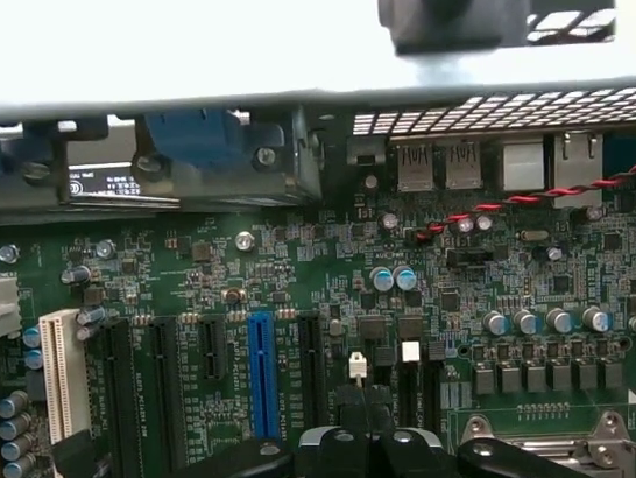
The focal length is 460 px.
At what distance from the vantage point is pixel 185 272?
0.194 meters

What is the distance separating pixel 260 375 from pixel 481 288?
9.7 centimetres

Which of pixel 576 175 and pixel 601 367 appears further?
pixel 601 367

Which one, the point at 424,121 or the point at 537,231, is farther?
the point at 537,231

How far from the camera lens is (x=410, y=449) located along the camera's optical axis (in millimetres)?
97

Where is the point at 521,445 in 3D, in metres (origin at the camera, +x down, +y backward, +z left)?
(0.086, -0.184, -0.084)

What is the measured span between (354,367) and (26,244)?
0.147 meters

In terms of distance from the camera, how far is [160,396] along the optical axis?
0.617 feet

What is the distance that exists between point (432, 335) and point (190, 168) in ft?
0.457

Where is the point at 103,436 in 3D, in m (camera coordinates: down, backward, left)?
(0.085, -0.198, 0.093)

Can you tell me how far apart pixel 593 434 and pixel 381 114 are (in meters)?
0.166

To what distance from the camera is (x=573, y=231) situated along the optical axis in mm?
184

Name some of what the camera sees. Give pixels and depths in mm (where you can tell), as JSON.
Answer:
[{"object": "red-and-black twisted wire", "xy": [544, 194]}, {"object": "green motherboard", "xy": [311, 269], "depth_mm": 191}]

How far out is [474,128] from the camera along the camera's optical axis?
148mm

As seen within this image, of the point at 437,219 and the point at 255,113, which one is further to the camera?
the point at 437,219

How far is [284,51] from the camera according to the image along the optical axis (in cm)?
3.8

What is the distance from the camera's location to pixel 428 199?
0.606 feet

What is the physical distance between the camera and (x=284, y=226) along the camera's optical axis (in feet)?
0.625
